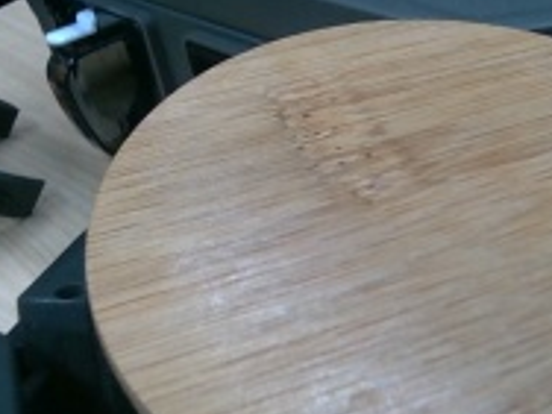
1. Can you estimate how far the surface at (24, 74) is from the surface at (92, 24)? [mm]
Roughly 262 mm.
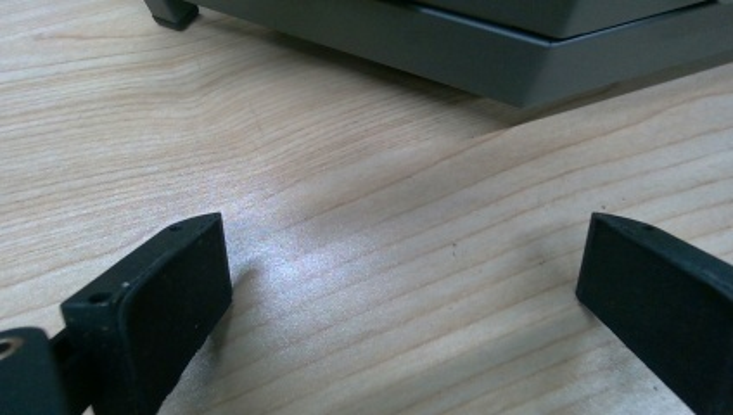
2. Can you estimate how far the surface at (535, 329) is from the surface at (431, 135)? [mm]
Roughly 63 mm.
